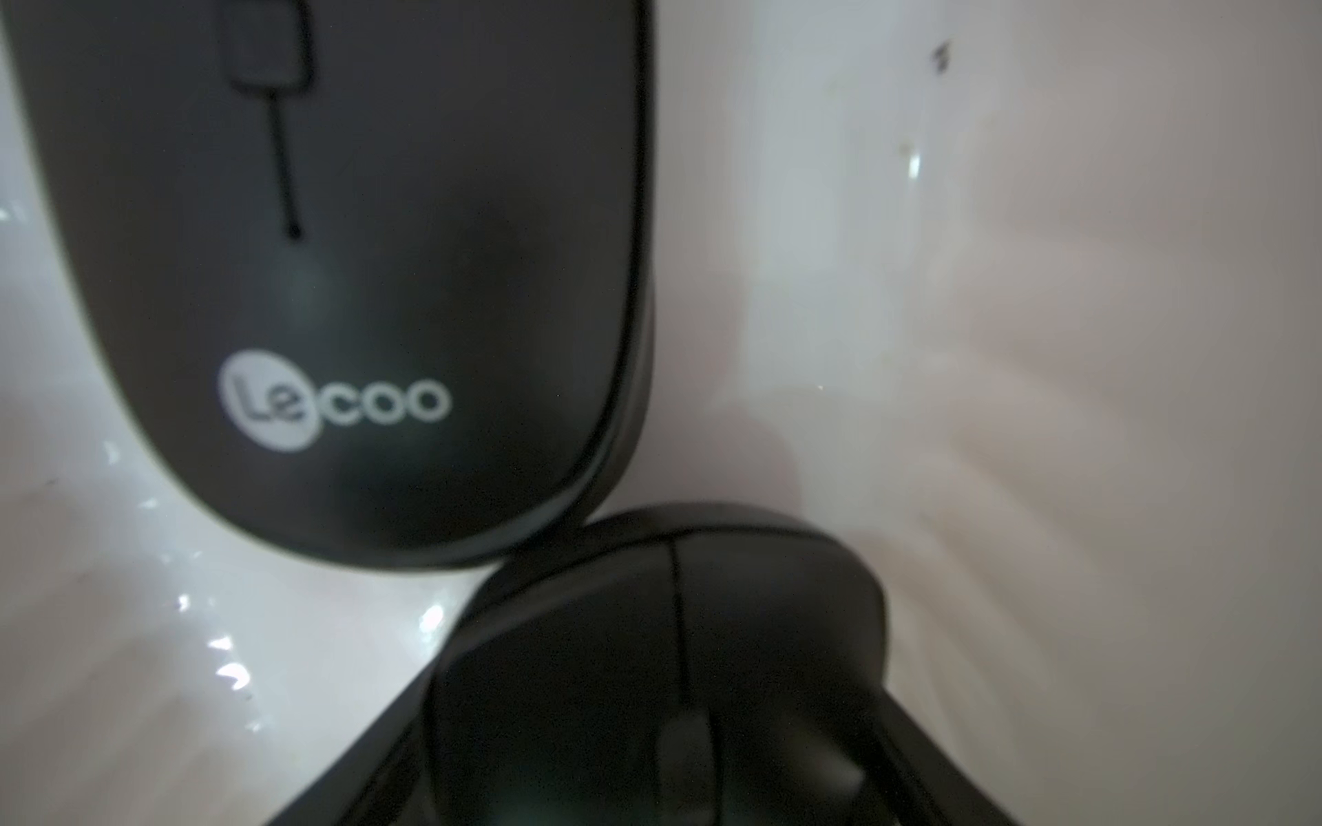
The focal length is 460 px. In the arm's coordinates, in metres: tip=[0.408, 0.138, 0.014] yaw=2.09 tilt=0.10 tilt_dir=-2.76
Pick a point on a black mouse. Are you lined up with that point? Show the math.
Black mouse: pixel (346, 187)
Spot straight below the gripper: (649, 650)
Error right in the picture ≈ -0.025 m
Error up in the picture ≈ 0.082 m
Picture right, in the arm's axes = (cos(yaw), sin(yaw)) = (cos(2.09), sin(2.09)) = (-0.496, 0.868)
Picture up, in the arm's axes = (-sin(yaw), cos(yaw)) = (-0.868, -0.496)
Move = error right * picture right + error up * picture up = -0.025 * (-0.496, 0.868) + 0.082 * (-0.868, -0.496) = (-0.059, -0.062) m
Target = tip + move = (0.408, 0.138) + (-0.059, -0.062) = (0.349, 0.076) m
Length of the move = sqrt((-0.059)^2 + (-0.062)^2) = 0.086 m
Lined up (within 0.02 m)? 0.086 >= 0.02, so no
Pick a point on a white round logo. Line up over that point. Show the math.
White round logo: pixel (273, 403)
Spot straight below the gripper: (649, 650)
Error right in the picture ≈ -0.035 m
Error up in the picture ≈ 0.065 m
Picture right, in the arm's axes = (cos(yaw), sin(yaw)) = (cos(2.09), sin(2.09)) = (-0.496, 0.868)
Picture up, in the arm's axes = (-sin(yaw), cos(yaw)) = (-0.868, -0.496)
Move = error right * picture right + error up * picture up = -0.035 * (-0.496, 0.868) + 0.065 * (-0.868, -0.496) = (-0.039, -0.063) m
Target = tip + move = (0.408, 0.138) + (-0.039, -0.063) = (0.369, 0.075) m
Length of the move = sqrt((-0.039)^2 + (-0.063)^2) = 0.074 m
Lined up already (within 0.02 m)? 0.074 >= 0.02, so no
